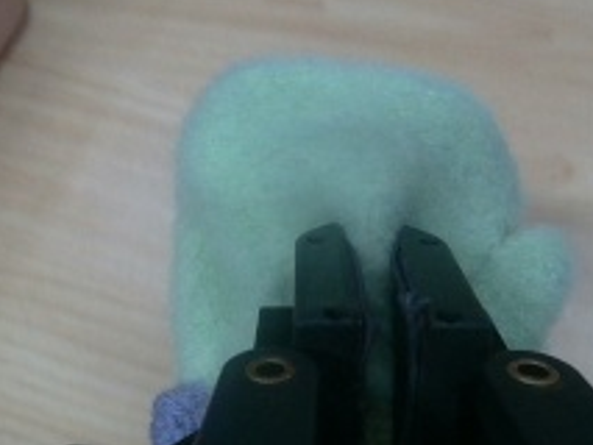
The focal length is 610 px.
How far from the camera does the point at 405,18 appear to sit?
265mm

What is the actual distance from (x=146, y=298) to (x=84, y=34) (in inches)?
5.59

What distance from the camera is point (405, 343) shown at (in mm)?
82

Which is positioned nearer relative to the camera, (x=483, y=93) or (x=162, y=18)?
(x=483, y=93)

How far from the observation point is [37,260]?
0.775 ft

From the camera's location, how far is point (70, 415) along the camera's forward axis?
0.21m

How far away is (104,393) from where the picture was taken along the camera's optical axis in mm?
207

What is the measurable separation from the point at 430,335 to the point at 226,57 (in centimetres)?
21.8

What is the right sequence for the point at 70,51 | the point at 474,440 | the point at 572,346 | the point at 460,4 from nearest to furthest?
the point at 474,440 → the point at 572,346 → the point at 460,4 → the point at 70,51

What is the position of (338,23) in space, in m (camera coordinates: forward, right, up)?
(0.269, 0.018, 0.087)

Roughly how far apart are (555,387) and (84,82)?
10.08 inches

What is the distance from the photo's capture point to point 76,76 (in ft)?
0.91

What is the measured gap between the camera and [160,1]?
0.29m

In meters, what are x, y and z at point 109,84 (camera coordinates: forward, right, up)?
(0.273, -0.083, 0.061)

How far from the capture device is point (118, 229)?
0.24 meters

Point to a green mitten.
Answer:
[346, 159]

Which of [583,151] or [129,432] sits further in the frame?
[583,151]

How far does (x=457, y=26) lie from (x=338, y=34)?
2.00 inches
